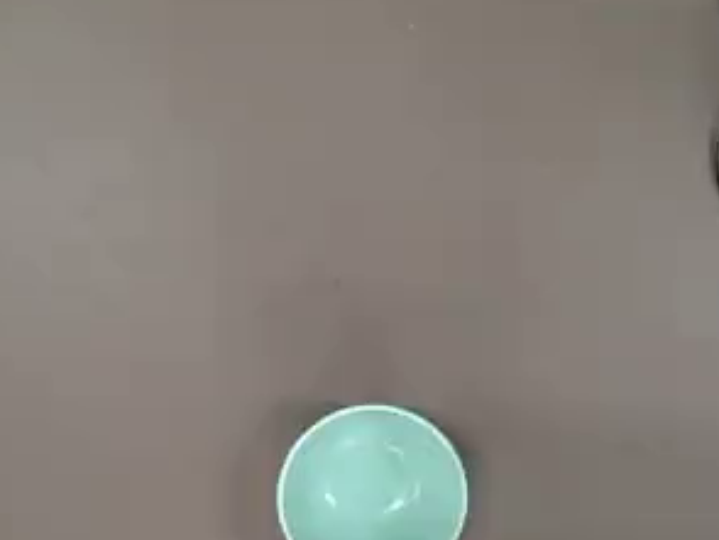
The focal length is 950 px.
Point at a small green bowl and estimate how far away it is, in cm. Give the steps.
Position in the image: (370, 492)
Edges: (277, 498), (468, 498)
Apparent span = 468 - 277 = 191 px
Actual span ≈ 12.4 cm
Depth = focal length × actual span / apparent span = 950 × 12.4 / 191 = 61.7 cm
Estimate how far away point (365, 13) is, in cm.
62.0
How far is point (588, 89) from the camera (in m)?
0.626
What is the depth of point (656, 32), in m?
0.622
